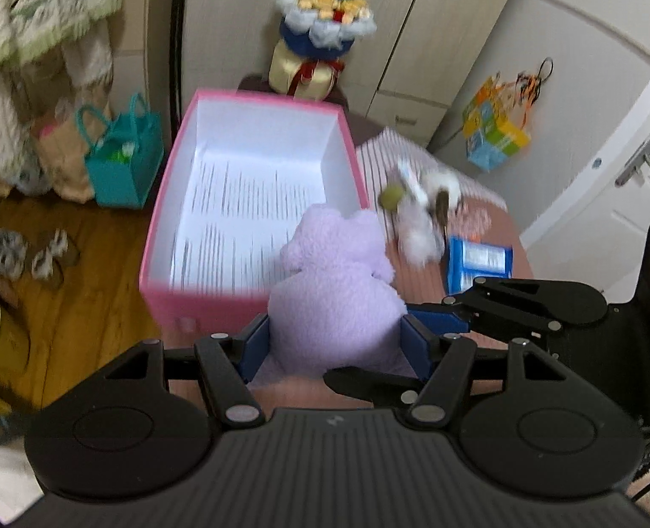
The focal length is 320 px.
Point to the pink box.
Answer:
[168, 223]

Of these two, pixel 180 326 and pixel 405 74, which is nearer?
pixel 180 326

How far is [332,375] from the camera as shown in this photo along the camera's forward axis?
0.13 m

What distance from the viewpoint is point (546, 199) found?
726 mm

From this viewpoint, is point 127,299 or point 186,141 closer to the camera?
point 186,141

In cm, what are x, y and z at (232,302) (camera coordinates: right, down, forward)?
(-7.2, 3.0, 23.7)

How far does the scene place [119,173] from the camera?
0.77 metres

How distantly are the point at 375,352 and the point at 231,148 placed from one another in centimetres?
40.8

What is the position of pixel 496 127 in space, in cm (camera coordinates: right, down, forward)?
(49.9, -39.4, 76.1)

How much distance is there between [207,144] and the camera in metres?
0.43

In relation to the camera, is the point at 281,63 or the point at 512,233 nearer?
the point at 512,233

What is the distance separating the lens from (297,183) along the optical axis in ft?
1.51

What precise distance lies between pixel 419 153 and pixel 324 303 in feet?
2.04

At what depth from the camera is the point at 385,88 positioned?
41.23 inches

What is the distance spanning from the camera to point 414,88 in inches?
41.64

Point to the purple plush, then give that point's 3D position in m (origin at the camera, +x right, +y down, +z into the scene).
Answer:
(334,295), at (0.004, 0.014, 0.137)

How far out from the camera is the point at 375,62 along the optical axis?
3.092 ft

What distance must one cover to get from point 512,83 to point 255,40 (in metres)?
0.83

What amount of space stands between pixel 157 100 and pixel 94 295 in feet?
2.68
